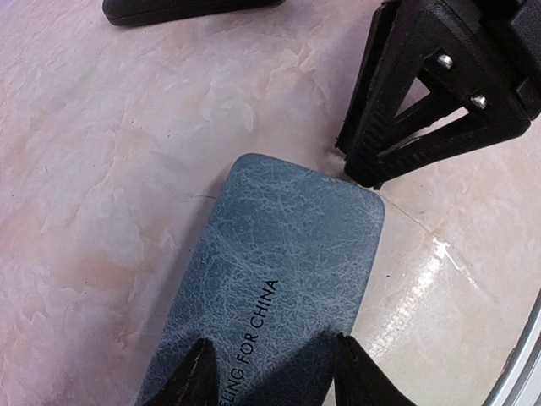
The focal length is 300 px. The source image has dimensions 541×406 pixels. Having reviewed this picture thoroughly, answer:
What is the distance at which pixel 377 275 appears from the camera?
5.35 inches

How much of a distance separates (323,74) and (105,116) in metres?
0.146

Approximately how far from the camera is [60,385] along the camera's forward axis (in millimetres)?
118

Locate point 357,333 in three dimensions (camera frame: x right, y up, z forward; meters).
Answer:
(0.040, -0.061, 0.127)

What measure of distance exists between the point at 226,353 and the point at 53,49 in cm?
29.8

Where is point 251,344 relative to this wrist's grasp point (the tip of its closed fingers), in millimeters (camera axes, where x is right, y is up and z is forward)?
(-8, 2, 2)

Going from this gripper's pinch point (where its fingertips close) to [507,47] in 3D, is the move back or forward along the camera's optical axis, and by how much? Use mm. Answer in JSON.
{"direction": "back", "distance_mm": 26}

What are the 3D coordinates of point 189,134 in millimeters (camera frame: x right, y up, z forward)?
(-47, 39, 164)

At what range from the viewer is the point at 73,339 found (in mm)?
128

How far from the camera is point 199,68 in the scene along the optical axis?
18.1 centimetres

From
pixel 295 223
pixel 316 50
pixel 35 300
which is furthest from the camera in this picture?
pixel 316 50

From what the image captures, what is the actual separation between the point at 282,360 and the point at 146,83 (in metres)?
0.183

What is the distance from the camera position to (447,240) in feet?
0.458

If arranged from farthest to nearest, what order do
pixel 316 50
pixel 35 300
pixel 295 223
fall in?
pixel 316 50 > pixel 35 300 > pixel 295 223

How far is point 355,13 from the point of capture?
0.197 metres

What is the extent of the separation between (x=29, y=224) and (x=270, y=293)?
166 millimetres

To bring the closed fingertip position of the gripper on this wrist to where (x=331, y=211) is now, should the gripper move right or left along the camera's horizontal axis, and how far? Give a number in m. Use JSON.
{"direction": "right", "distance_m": 0.021}

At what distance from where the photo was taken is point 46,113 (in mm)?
178

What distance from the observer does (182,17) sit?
19.7cm

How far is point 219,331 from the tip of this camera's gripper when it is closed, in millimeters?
21

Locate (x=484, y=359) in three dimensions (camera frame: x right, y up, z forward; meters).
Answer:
(0.116, -0.085, 0.117)

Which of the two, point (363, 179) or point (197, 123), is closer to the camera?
point (363, 179)

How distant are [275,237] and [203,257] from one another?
0.091 feet

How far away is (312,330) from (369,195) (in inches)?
2.18

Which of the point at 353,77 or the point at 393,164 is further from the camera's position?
the point at 353,77

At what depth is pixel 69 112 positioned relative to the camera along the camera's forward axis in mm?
176

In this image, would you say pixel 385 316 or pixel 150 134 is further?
pixel 150 134
